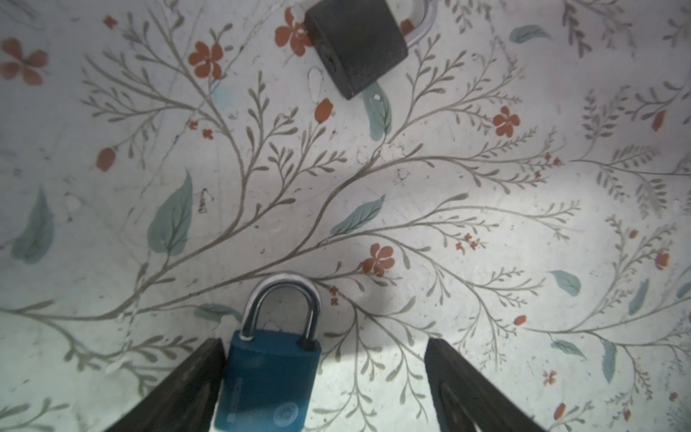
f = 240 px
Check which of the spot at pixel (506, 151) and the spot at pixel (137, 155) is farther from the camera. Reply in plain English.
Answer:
Ranking the spot at pixel (506, 151) and the spot at pixel (137, 155) by depth, the farther comes out as the spot at pixel (506, 151).
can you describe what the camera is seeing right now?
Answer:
there are two padlocks, a blue one near the bottom and a dark one near the top, lying on a pale surface with a pattern of branches, leaves and reddish flowers. two dark gripper fingers poke in from the bottom edge, with the blue padlock close to the left one.
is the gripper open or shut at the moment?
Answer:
it's open, with a clear gap between the fingers.
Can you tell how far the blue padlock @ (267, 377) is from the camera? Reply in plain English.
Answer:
From the lens, the blue padlock @ (267, 377) is about 93 mm away.
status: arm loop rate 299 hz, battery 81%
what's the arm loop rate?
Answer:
299 hz
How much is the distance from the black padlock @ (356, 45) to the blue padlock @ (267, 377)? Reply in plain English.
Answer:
The Euclidean distance from the black padlock @ (356, 45) to the blue padlock @ (267, 377) measures 122 mm.
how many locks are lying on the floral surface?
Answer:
there are two of them.
